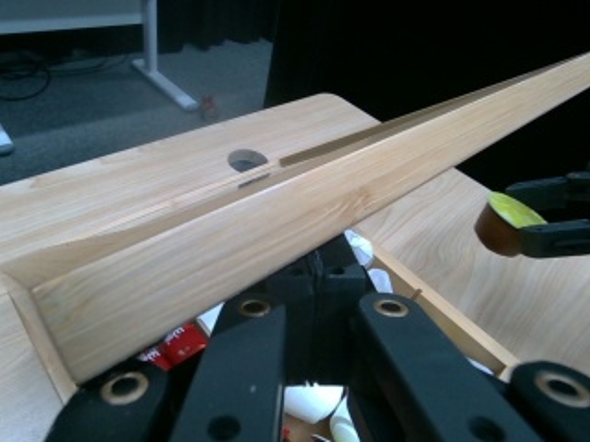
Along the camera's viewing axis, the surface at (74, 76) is 1772 mm out.
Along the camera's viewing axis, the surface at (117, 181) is 399 mm out.
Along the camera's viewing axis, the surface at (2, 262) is 302 mm out.
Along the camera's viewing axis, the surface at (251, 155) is 486 mm out.
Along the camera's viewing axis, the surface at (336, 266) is 83 mm out.
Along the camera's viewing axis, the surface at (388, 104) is 1153 mm out.
